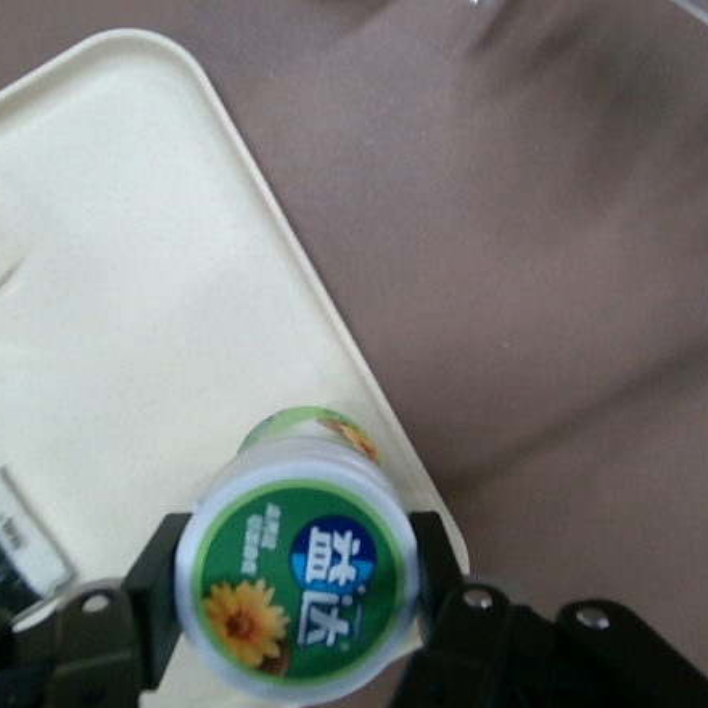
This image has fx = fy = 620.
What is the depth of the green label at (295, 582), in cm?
13.3
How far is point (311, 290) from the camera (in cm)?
24.5
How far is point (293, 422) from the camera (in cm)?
19.5
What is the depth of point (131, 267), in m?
0.247
